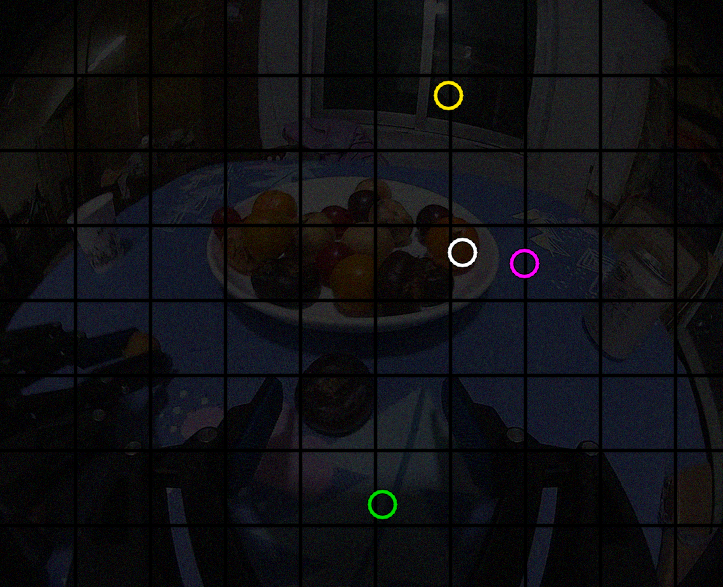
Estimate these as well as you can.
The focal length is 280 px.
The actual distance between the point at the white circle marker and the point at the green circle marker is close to 18.3 cm.
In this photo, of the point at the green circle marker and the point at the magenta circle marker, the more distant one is the point at the magenta circle marker.
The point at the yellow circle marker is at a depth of 98.5 cm.
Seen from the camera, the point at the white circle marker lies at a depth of 20.8 cm.
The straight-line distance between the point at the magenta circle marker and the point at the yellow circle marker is 121.6 cm.
